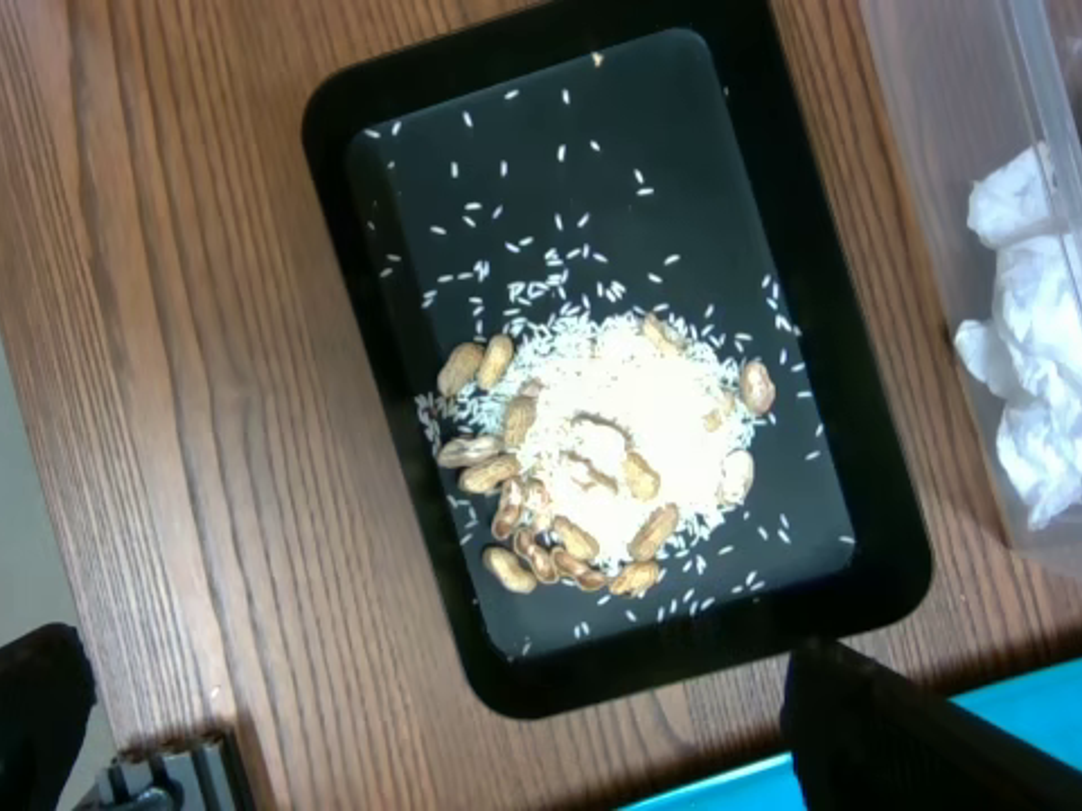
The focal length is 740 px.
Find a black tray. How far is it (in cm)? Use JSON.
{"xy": [690, 91], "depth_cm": 31.6}
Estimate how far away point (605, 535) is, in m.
0.316
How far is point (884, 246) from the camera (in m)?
0.315
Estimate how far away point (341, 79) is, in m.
0.295
